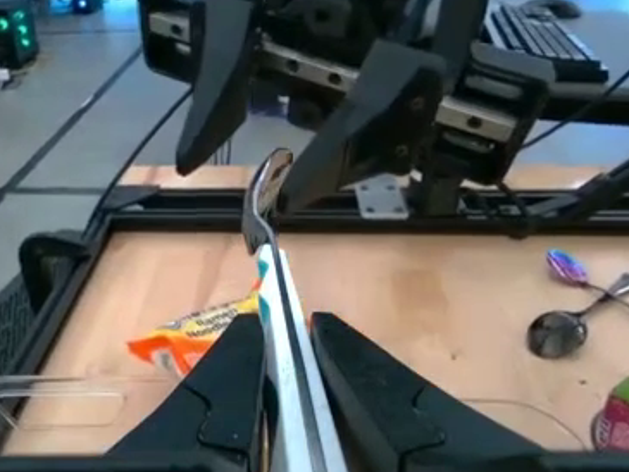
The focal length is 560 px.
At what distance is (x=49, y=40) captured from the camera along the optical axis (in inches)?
186.44

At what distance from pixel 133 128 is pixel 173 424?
330.1 cm

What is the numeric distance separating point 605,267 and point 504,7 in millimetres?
773

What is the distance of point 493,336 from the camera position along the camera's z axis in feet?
1.61

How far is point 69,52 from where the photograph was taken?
176.62 inches

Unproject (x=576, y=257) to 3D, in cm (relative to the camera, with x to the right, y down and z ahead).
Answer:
(25.6, 2.2, 59.8)

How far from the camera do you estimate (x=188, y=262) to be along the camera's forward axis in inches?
22.21

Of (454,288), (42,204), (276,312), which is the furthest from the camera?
(42,204)

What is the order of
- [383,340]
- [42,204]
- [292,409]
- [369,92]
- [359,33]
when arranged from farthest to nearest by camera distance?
1. [42,204]
2. [383,340]
3. [359,33]
4. [369,92]
5. [292,409]

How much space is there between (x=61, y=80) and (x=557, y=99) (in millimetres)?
3873

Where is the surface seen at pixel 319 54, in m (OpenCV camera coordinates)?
(0.001, -0.082, 0.254)

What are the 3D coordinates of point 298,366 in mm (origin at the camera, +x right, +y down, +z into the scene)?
(-3, 20, 85)

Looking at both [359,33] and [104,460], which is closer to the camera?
[104,460]

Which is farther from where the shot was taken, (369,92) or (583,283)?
(583,283)

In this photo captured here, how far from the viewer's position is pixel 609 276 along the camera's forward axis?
57.1 cm

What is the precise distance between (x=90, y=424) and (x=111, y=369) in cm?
5.6

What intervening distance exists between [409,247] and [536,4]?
891 mm

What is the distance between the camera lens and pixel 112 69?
13.456 feet

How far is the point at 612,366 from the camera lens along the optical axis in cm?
46.9

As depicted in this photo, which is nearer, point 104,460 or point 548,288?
point 104,460

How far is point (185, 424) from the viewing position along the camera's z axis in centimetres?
6.3

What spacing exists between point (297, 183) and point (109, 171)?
265.7cm

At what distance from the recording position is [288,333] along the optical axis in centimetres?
9.3
